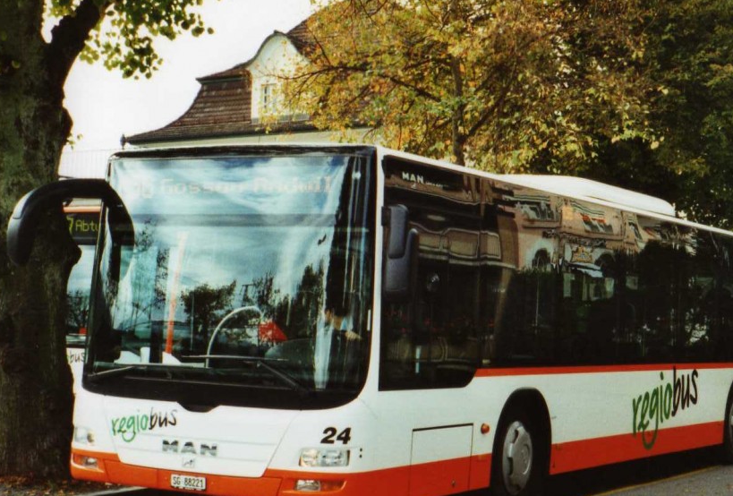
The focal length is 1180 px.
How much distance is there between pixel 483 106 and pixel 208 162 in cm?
1190

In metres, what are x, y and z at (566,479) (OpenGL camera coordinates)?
(2.25, -2.61, -13.25)

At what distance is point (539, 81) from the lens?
20307mm

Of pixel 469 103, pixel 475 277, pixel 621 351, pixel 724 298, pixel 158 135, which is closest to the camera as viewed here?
pixel 475 277

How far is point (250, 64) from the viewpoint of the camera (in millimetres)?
46235

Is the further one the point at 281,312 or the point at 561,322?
the point at 561,322

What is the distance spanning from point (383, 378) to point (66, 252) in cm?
381

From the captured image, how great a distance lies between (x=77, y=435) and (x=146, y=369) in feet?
2.98

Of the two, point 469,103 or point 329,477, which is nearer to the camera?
point 329,477

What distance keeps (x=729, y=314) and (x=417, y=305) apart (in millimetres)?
7559

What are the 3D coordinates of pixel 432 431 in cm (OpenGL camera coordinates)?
(50, -138, -895)

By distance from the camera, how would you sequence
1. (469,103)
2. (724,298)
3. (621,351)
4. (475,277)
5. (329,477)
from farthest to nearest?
(469,103) > (724,298) > (621,351) > (475,277) > (329,477)

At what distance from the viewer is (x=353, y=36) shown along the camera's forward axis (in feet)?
68.4

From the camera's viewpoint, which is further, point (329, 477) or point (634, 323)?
point (634, 323)

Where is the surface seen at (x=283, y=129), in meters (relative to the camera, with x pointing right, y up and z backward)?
(-1.99, 2.84, -28.39)

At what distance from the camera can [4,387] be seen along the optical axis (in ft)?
34.6

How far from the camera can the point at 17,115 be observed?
10.6m

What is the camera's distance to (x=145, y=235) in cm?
899

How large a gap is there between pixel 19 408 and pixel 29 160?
2.17 m

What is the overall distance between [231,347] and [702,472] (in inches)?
307

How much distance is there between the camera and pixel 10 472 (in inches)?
409

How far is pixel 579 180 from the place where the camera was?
12625 mm

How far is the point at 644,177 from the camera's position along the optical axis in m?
26.3
